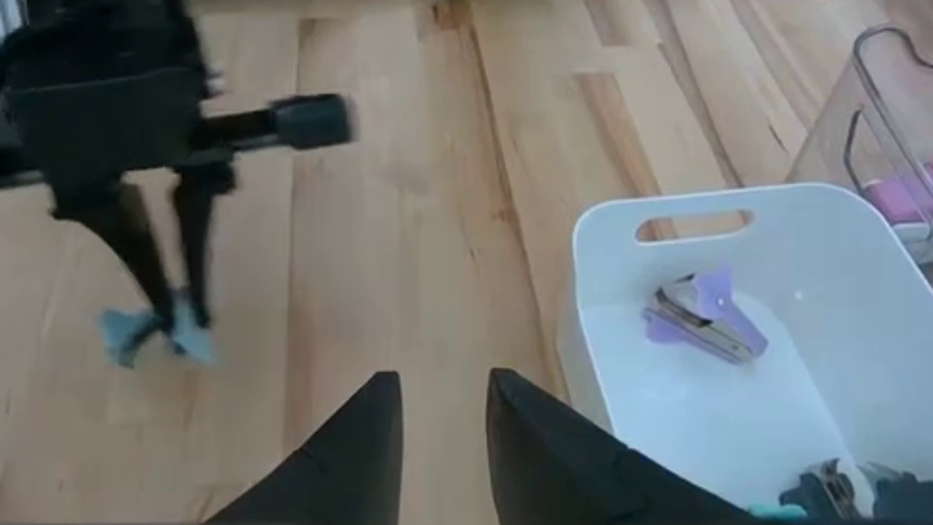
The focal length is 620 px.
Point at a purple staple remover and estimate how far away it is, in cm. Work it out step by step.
Location: (694, 315)
Edges: (678, 281), (715, 354)
Size in the image = √((715 − 678)² + (354 − 281)²) = 82 px
Actual size ≈ 4.2 cm
Depth = focal length × actual size ÷ size in the image = 620 × 4.2 ÷ 82 = 31.8 cm
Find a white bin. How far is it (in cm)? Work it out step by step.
Location: (868, 388)
Edges: (778, 495), (796, 185)
Size in the image = √((796 − 778)² + (495 − 185)²) = 311 px
Actual size ≈ 14.3 cm
Depth = focal length × actual size ÷ size in the image = 620 × 14.3 ÷ 311 = 28.5 cm
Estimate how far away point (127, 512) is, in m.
0.291
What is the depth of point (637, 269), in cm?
31.3
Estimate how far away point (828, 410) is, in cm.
30.3
